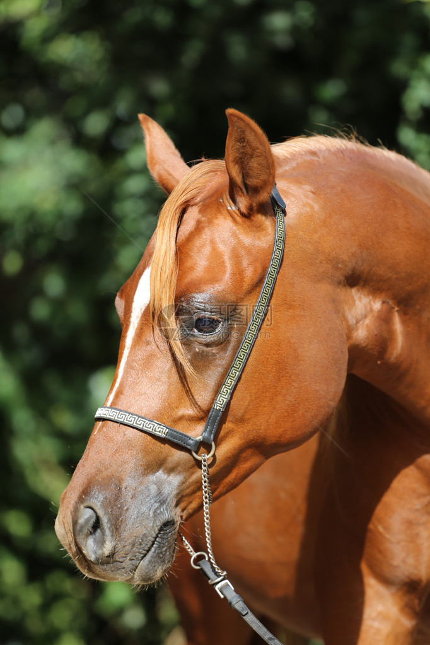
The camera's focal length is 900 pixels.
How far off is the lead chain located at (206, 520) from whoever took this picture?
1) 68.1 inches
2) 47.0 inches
2) 47.0 inches
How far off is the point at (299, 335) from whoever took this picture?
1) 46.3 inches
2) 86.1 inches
1) 46.3 inches
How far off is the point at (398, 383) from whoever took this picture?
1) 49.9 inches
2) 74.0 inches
1) 49.9 inches
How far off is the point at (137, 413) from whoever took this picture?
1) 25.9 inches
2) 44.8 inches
2) 44.8 inches
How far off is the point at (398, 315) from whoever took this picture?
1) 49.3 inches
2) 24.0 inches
1) 49.3 inches
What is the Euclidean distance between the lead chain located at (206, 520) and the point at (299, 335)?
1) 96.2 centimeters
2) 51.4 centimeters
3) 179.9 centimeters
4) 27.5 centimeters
4) 27.5 centimeters
